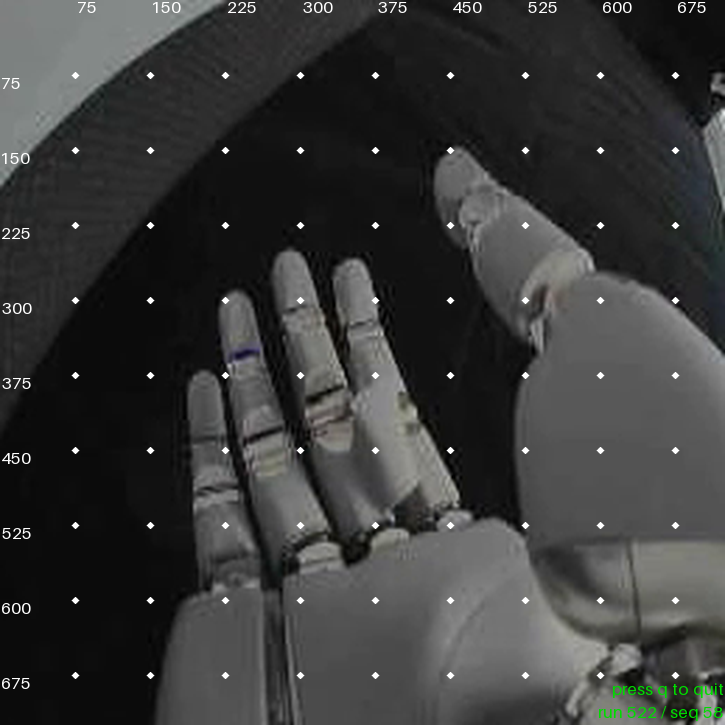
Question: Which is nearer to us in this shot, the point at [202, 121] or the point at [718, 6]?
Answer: the point at [202, 121]

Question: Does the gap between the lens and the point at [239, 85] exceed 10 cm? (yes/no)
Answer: yes

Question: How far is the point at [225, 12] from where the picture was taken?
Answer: 23 cm

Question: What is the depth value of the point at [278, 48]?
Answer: 32 cm

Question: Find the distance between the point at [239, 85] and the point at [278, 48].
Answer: 6 cm

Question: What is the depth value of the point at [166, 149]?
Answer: 27 cm

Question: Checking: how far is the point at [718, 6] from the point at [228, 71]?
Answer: 320 cm

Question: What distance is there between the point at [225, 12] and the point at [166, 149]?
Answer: 9 cm

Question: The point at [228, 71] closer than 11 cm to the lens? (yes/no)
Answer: no

